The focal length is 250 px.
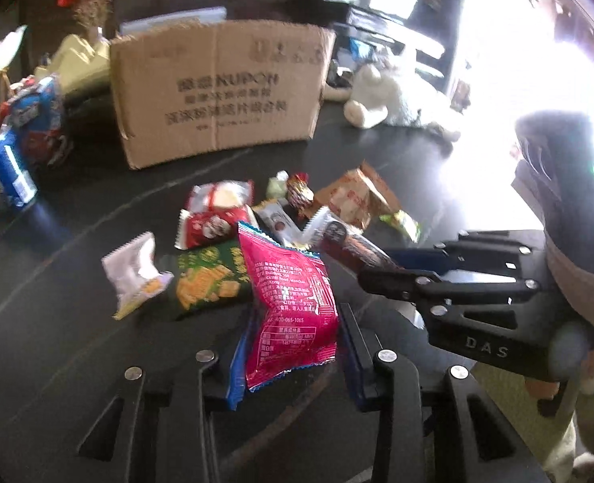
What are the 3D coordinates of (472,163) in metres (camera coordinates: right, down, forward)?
(0.380, -0.171, 0.418)

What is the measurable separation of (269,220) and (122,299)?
133 mm

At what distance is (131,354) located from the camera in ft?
0.426

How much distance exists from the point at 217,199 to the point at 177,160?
98 mm

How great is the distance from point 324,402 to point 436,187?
0.316 metres

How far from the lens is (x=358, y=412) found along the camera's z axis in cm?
13.4

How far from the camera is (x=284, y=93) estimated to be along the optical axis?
0.238m

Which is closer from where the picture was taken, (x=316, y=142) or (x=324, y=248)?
(x=324, y=248)

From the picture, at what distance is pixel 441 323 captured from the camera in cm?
8.6

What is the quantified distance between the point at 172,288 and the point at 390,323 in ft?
0.558

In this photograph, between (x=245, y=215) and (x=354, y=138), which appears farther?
(x=354, y=138)

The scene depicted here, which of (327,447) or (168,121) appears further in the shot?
(168,121)

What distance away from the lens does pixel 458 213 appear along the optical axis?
0.288m

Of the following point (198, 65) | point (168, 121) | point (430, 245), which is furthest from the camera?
point (430, 245)

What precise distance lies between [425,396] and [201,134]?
0.282 metres

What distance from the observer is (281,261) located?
4.44 inches

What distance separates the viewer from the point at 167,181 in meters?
0.231

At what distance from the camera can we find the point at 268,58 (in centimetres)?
19.7

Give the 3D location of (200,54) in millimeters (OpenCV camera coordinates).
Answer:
(-88, -172, 165)

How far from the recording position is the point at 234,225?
18.8 cm

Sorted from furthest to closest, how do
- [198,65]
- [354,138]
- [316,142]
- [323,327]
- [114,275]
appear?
[354,138]
[316,142]
[198,65]
[114,275]
[323,327]

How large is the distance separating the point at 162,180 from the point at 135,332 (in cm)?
16.2

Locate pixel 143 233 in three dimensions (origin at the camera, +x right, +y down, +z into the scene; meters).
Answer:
(-0.136, -0.008, 0.189)
